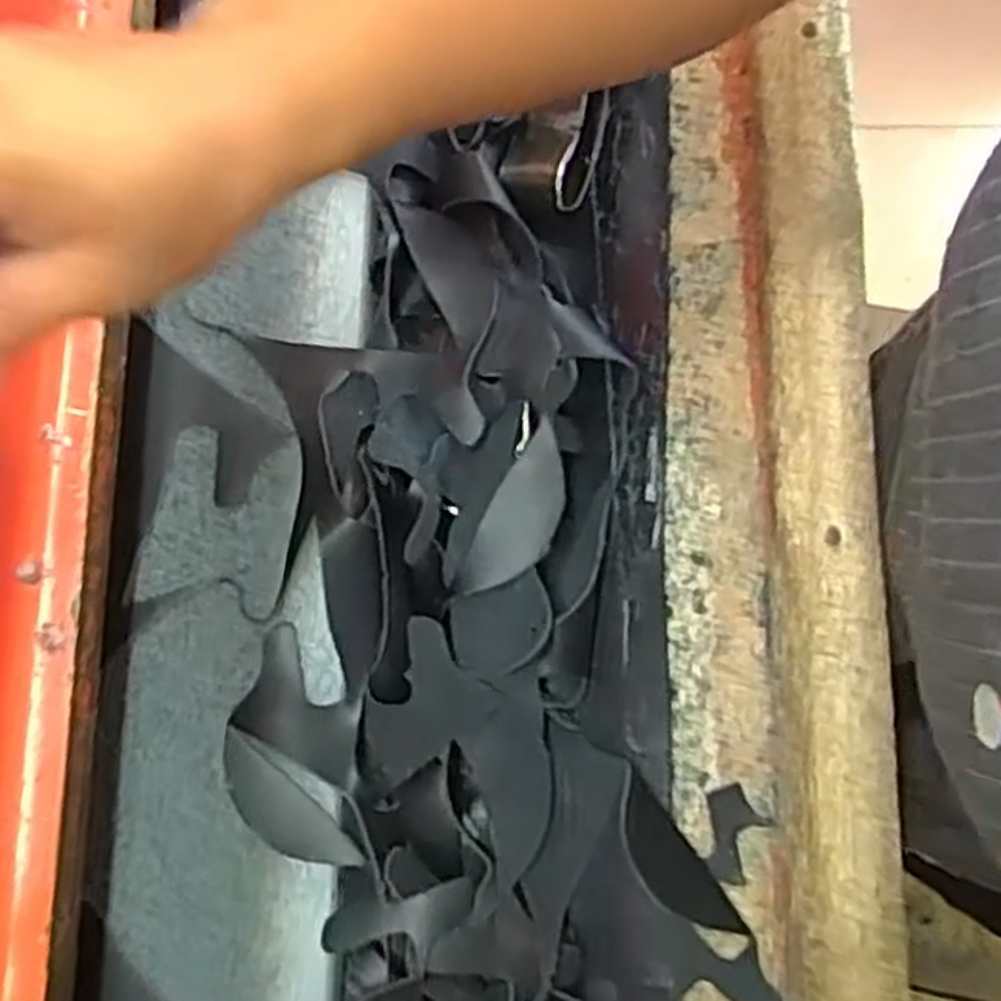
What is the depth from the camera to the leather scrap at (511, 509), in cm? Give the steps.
Edges: (546, 416), (456, 593)
Physical span parallel to the image plane ≈ 8.9 cm
Span in pixels = √((546 − 456)² + (593 − 416)²) = 199 px
Focal length ≈ 1030 px
Distance from the camera = focal length × physical span ÷ span in pixels = 1030 × 8.9 ÷ 199 = 46.1 cm
